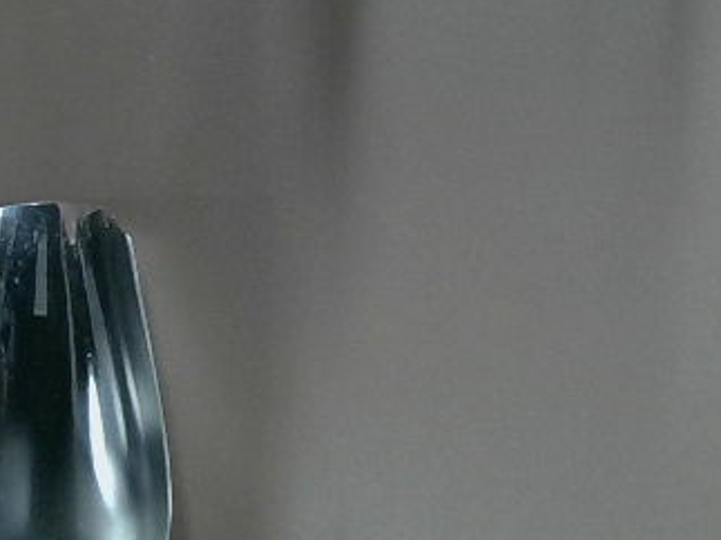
Input: How far does the camera sit from the scoop at x=14, y=458? Answer in a sentence.
Output: In camera coordinates, the scoop at x=14, y=458 has a depth of 31.9 centimetres.
Input: Depth reading at the surface at x=159, y=114? Answer in a sentence.
Output: The distance from the camera to the surface at x=159, y=114 is 34.6 centimetres.
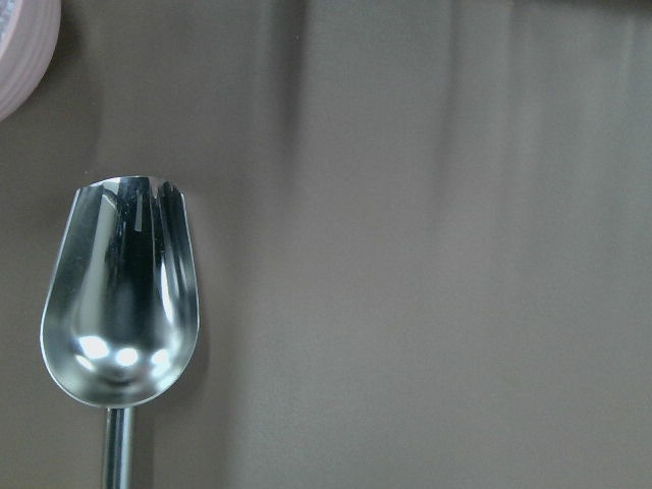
Input: How far does the camera sit from the metal scoop at x=117, y=305? Answer in a sentence.
Output: In camera coordinates, the metal scoop at x=117, y=305 has a depth of 30.3 centimetres.
Input: Depth reading at the surface at x=596, y=71? Answer in a sentence.
Output: The distance from the camera to the surface at x=596, y=71 is 33.1 centimetres.
